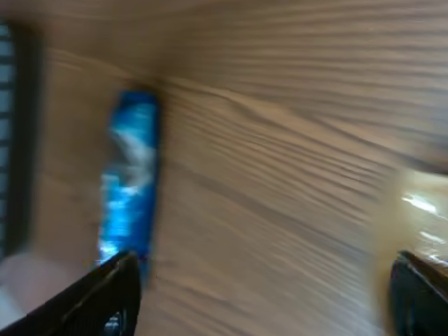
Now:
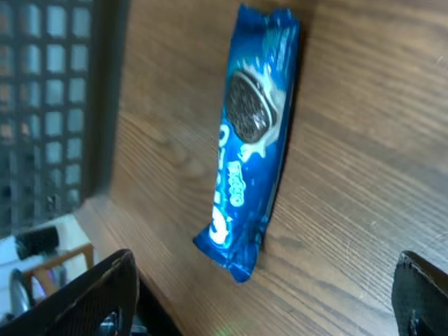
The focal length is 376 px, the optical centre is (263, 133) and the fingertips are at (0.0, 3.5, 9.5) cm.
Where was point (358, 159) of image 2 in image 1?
[202, 193]
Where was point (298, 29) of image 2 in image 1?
[155, 103]
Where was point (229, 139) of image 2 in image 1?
[112, 185]
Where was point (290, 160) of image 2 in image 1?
[159, 198]
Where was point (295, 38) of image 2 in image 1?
[153, 110]
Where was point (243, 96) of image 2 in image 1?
[123, 153]
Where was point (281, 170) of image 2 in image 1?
[154, 206]
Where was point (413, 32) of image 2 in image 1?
[221, 105]
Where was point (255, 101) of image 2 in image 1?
[132, 155]
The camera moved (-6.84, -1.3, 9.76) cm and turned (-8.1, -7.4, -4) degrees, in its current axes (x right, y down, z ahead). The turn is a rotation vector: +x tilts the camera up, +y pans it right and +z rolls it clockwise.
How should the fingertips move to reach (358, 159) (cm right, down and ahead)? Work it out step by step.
Match in image 1: (202, 193)
Lens distortion: small
Corrected for the turn = (202, 193) rotated by (8.1, 7.4, 4) degrees = (249, 136)
Shift in x = 249 - 358 = -109 px
Pixels from centre = 249 - 263 = -14 px
Depth = (focal length × move right - pixels from centre × move ahead) / shift = (376 × (-6.84) - (-14) × 9.76) / (-109) = (-2571.84 - (-136.64)) / (-109) = -2435.2 / (-109) = 22.3 cm
Right of the camera = (x - centre x) × depth / focal length = (358 - 263) × 22.3 / 376 = 5.6 cm
Down from the camera = (y - centre y) × depth / focal length = (159 - 133) × 22.3 / 376 = 1.5 cm
From the fingertips = (right, down, depth) - fingertips = (5.6, 1.5, 22.3) - (0.0, 3.5, 9.5) = (5.6, -2.0, 12.8) cm
If I closed now, would that point be between the fingertips? no
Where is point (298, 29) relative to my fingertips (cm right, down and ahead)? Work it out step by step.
Match in image 1: (155, 103)
Lens distortion: small
Corrected for the turn = (155, 103) rotated by (8.1, 7.4, 4) degrees = (208, 44)
Shift in x = 208 - 298 = -90 px
Pixels from centre = 208 - 263 = -55 px
Depth = (focal length × move right - pixels from centre × move ahead) / shift = (376 × (-6.84) - (-55) × 9.76) / (-90) = (-2571.84 - (-536.8)) / (-90) = -2035.04 / (-90) = 22.6 cm
Right of the camera = (x - centre x) × depth / focal length = (298 - 263) × 22.6 / 376 = 2.1 cm
Down from the camera = (y - centre y) × depth / focal length = (29 - 133) × 22.6 / 376 = -6.3 cm
From the fingertips = (right, down, depth) - fingertips = (2.1, -6.3, 22.6) - (0.0, 3.5, 9.5) = (2.1, -9.8, 13.1) cm
If I closed now, would that point be between the fingertips? no
